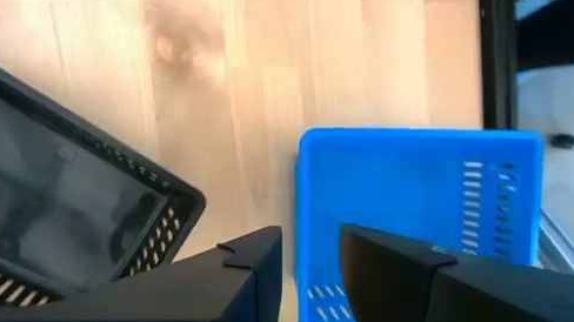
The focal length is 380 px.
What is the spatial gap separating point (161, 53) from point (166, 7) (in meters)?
0.027

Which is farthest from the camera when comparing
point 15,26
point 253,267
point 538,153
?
point 538,153

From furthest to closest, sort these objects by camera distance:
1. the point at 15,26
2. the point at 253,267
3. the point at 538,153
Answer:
1. the point at 538,153
2. the point at 15,26
3. the point at 253,267

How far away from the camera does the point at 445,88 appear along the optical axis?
0.939 ft

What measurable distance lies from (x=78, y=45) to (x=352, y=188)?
0.192m

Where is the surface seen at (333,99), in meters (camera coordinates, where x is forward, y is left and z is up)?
(0.260, -0.031, 0.041)

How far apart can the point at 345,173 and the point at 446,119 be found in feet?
0.296

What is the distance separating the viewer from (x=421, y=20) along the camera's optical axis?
276mm

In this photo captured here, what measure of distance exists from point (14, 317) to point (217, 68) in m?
0.214

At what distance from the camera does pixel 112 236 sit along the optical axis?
22.2cm

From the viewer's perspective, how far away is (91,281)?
0.721 ft

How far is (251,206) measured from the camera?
0.812 feet

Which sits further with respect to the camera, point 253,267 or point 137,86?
point 137,86

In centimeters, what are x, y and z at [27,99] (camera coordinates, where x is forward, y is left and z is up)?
(17.6, 12.3, 2.9)

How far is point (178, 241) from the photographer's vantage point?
18.6 centimetres

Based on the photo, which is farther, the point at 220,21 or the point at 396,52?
the point at 396,52

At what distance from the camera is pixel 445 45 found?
0.283 meters

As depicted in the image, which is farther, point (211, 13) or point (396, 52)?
point (396, 52)

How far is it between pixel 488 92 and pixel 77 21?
0.286 metres

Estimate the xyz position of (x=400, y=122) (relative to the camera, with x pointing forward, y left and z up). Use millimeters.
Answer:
(277, -81, 27)

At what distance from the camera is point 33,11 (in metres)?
0.204

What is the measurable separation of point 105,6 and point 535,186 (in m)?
0.287

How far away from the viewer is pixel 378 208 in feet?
0.904
